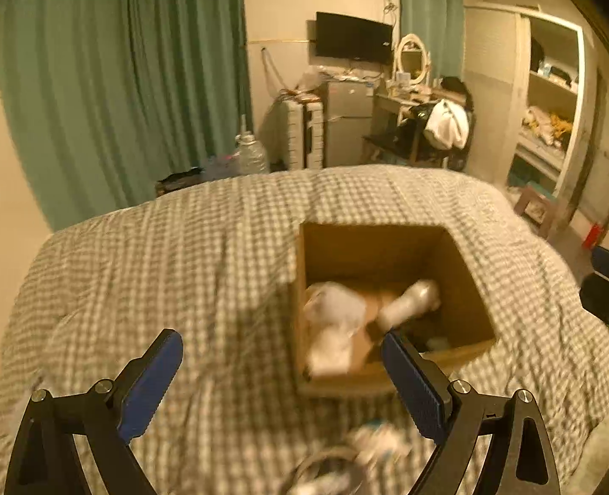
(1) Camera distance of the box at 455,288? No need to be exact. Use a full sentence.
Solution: The box at 455,288 is at a depth of 12 in.
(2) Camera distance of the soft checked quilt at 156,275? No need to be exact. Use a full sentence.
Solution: The soft checked quilt at 156,275 is at a depth of 16 in.
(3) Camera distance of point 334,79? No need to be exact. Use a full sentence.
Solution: Point 334,79 is at a depth of 68 in.
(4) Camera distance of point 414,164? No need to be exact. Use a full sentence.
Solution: Point 414,164 is at a depth of 59 in.
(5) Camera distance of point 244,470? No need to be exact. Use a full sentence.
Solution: Point 244,470 is at a depth of 7 in.
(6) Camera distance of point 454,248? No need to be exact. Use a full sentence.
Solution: Point 454,248 is at a depth of 12 in.
